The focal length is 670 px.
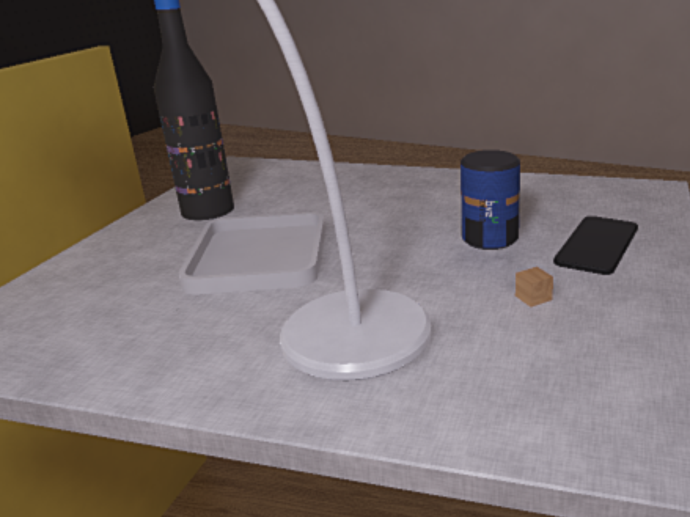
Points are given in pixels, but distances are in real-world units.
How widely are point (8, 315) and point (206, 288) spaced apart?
0.210 m

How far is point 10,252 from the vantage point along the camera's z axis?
1128mm

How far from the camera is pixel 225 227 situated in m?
0.940

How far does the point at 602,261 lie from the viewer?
2.445ft

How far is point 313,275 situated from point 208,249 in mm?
177

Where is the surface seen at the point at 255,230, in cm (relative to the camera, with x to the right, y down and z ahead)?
(-11.9, -3.9, 93.5)

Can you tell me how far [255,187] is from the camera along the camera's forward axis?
1100 mm

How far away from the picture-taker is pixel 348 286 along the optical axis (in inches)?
25.18

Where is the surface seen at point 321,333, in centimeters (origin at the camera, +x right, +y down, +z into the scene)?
(-2.1, 7.3, 65.2)

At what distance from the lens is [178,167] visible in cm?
96.3

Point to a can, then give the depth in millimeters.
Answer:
(489,198), 785 millimeters

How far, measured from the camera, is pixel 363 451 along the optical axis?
0.525 metres

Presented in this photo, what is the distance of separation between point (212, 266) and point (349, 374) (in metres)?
0.308

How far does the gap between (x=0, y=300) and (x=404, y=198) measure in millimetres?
527

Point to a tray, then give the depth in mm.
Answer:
(255, 253), 866 mm

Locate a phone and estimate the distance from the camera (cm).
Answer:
(596,245), 78.3 cm

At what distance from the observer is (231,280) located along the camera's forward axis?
30.70 inches

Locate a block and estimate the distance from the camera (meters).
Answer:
(533, 286), 0.678 meters
